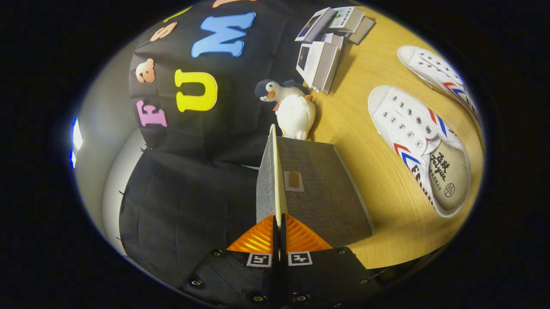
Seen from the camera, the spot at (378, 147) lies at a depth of 220 millimetres.
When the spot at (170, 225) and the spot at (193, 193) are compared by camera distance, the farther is the spot at (193, 193).
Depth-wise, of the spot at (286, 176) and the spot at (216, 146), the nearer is the spot at (286, 176).
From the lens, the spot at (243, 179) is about 1072 millimetres away.
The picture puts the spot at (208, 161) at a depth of 1069 millimetres.
